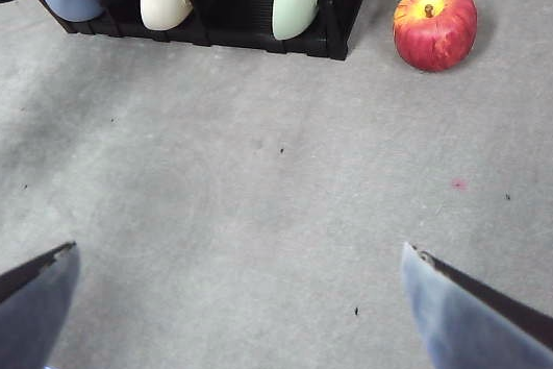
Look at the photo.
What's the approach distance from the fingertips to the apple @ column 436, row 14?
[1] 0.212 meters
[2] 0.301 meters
2

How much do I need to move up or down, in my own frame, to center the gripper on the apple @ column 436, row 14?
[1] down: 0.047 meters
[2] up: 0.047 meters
2

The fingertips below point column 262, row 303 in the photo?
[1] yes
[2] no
2

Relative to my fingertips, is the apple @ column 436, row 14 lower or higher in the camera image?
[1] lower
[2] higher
2

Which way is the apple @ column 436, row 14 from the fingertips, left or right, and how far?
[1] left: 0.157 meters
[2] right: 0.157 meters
2

